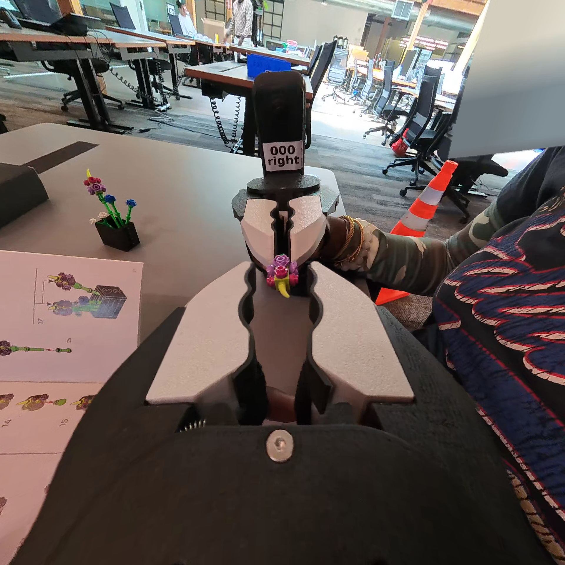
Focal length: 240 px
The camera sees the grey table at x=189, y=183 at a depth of 47.8 cm.
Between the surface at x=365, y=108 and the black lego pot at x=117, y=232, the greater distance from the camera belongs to the surface at x=365, y=108.
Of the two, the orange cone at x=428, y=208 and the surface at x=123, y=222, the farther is the orange cone at x=428, y=208.
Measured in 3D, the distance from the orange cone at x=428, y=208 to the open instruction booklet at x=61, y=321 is 123.9 cm.
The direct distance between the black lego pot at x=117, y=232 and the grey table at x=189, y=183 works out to 23.2 cm.
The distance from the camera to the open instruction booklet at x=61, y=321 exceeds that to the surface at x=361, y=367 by 11.3 cm.
